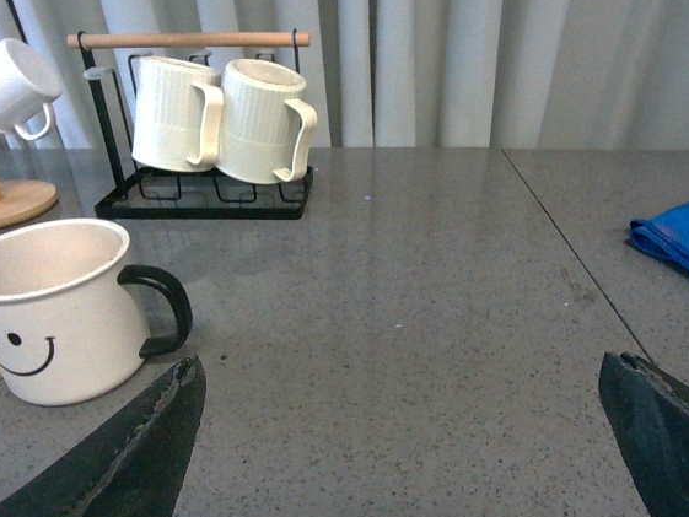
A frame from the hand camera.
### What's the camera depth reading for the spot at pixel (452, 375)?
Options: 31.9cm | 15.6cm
31.9cm

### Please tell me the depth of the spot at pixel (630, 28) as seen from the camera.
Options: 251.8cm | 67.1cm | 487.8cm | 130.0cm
67.1cm

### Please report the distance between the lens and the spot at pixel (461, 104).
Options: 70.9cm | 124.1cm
70.9cm

